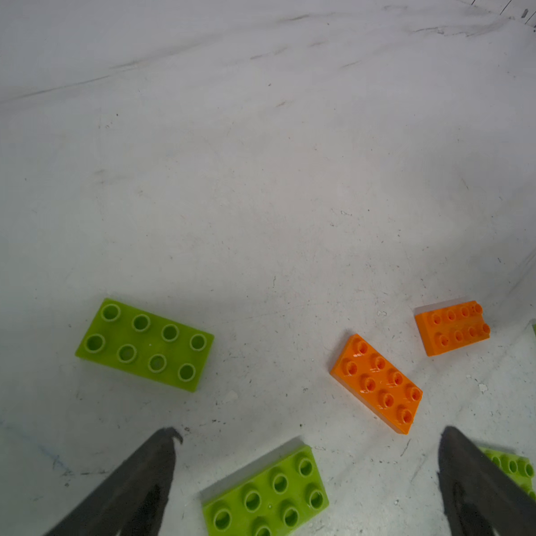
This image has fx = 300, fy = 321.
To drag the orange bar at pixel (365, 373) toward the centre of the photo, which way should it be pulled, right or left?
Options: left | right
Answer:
left
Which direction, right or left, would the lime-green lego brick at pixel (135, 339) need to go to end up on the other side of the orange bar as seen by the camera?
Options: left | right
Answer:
right
